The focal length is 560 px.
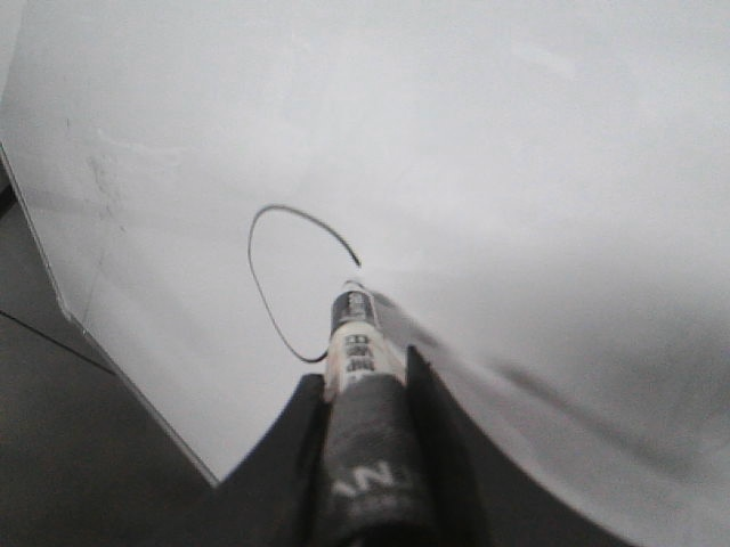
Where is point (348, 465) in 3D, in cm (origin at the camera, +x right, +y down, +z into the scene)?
(-0.2, 2.8, 7.8)

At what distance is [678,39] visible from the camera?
4.18 inches

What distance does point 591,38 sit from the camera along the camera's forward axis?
4.63 inches

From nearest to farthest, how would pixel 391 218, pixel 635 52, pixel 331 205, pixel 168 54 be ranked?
1. pixel 635 52
2. pixel 391 218
3. pixel 331 205
4. pixel 168 54

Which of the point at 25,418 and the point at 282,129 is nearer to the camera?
the point at 282,129

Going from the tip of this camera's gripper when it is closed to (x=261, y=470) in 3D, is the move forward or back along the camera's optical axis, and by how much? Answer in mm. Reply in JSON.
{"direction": "back", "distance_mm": 38}

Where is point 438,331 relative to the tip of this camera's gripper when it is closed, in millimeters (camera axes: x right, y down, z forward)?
(23, -8, 73)

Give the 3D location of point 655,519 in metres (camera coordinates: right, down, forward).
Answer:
(0.078, 0.069, 0.151)

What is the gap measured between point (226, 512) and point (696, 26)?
112 mm

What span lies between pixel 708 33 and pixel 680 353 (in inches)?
2.68

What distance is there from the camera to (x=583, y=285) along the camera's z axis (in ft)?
0.462

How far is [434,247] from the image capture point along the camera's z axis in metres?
0.176

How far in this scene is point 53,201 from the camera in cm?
54.6

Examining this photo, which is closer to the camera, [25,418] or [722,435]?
[722,435]

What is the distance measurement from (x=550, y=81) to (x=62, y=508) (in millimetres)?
1094

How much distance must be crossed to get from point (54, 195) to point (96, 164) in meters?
0.173

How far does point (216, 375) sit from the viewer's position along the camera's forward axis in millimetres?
380

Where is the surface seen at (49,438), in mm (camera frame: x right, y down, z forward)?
(-489, 279, 889)

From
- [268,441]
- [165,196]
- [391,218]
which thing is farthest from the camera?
[165,196]

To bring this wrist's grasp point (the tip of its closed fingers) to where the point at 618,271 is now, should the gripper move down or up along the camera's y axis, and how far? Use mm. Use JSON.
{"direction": "up", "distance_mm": 29}

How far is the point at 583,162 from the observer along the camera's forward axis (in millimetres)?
129

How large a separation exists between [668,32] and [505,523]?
9.4cm

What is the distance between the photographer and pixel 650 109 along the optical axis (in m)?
0.114

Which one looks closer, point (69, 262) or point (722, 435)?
point (722, 435)

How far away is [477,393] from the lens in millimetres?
187

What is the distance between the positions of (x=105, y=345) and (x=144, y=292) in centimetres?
25.1

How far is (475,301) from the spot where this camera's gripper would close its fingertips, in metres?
0.066
